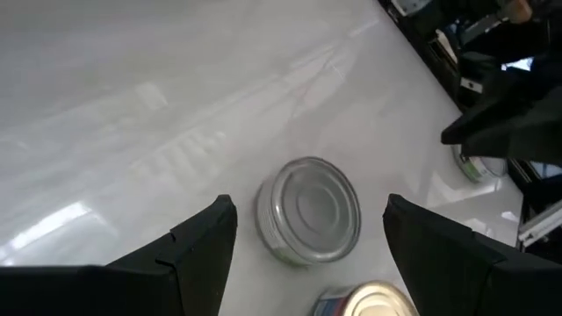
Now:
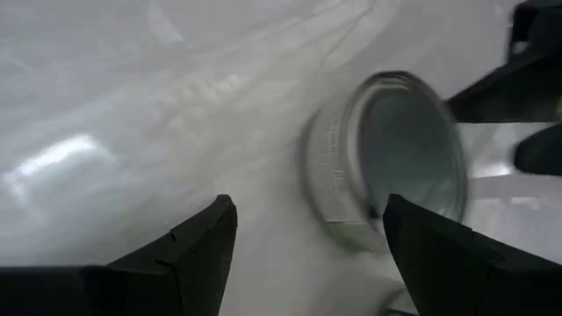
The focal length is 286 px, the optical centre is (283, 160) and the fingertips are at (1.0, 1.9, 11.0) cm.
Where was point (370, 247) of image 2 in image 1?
[301, 263]
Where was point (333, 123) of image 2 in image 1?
[266, 192]
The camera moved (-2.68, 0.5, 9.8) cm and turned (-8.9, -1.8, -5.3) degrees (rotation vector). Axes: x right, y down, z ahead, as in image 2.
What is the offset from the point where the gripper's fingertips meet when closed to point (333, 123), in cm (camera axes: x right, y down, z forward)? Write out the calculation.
Same point in image 1: (266, 192)
Lens distortion: small
Without the rotation = (266, 192) rotated by (8.9, 1.8, 5.3) degrees = (274, 146)
Parallax in x = 274 - 333 = -59 px
Pixels from centre = 274 - 283 = -9 px
Depth = (focal length · move right - pixels from centre · move ahead) / parallax = (286 · (-2.68) - (-9) · 9.8) / (-59) = (-766.48 - (-88.2)) / (-59) = -678.28 / (-59) = 11.5 cm
Right of the camera = (x - centre x) · depth / focal length = (333 - 283) · 11.5 / 286 = 2.0 cm
Down from the camera = (y - centre y) · depth / focal length = (123 - 160) · 11.5 / 286 = -1.5 cm
Offset = (right, down, depth) - fingertips = (2.0, -1.5, 11.5) - (1.0, 1.9, 11.0) = (1.0, -3.4, 0.5) cm
If I closed now, would that point be between the fingertips? no
